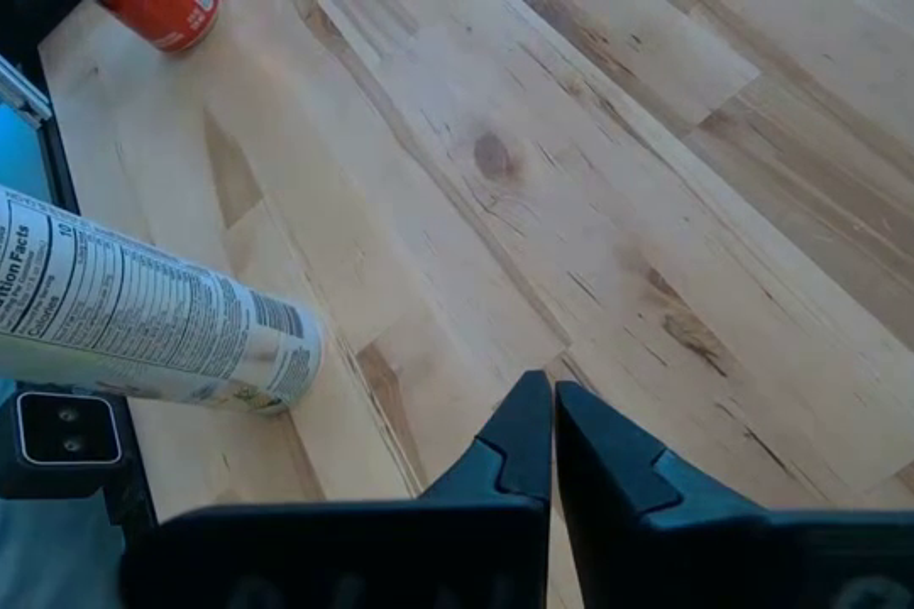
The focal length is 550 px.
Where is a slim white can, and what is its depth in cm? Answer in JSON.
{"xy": [92, 313], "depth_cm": 17.6}
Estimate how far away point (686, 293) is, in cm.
21.6
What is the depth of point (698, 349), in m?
0.208
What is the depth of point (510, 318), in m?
0.241
